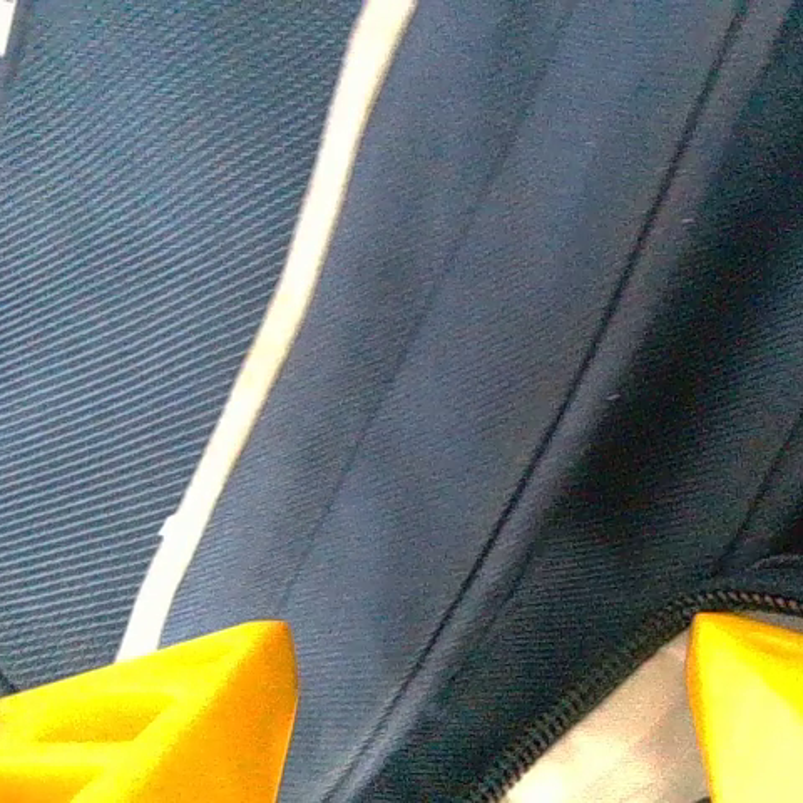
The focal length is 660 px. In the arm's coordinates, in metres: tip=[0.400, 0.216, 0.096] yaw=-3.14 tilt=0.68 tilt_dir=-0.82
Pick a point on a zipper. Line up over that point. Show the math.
Zipper: pixel (673, 618)
Spot straight below the gripper: (503, 641)
Error right in the picture ≈ 0.023 m
Error up in the picture ≈ 0.004 m
Picture right, in the arm's axes = (cos(yaw), sin(yaw)) = (cos(-3.14), sin(-3.14)) = (-1.000, -0.002)
Picture up, in the arm's axes = (-sin(yaw), cos(yaw)) = (0.002, -1.000)
Move = error right × picture right + error up × picture up = 0.023 × (-1.000, -0.002) + 0.004 × (0.002, -1.000) = (-0.023, -0.004) m
New position = tip + move = (0.400, 0.216) + (-0.023, -0.004) = (0.377, 0.212) m
Distance to move = √((-0.023)² + (-0.004)²) = 0.023 m
Lined up before moving (within 0.02 m)? 0.023 ≥ 0.02, so no
